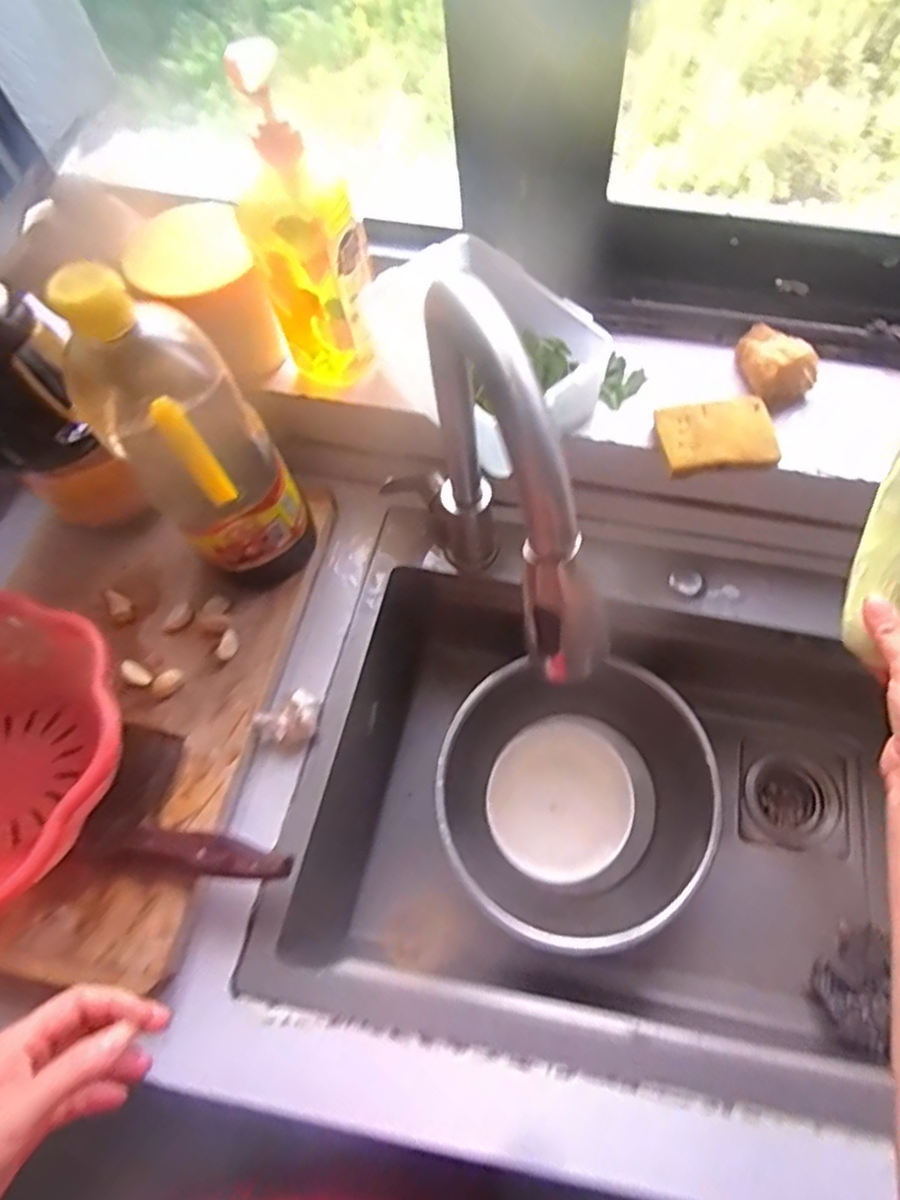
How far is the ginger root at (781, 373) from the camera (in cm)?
63.0
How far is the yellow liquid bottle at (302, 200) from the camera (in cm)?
54.6
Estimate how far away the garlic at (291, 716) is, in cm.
59.2
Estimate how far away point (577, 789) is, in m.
0.657
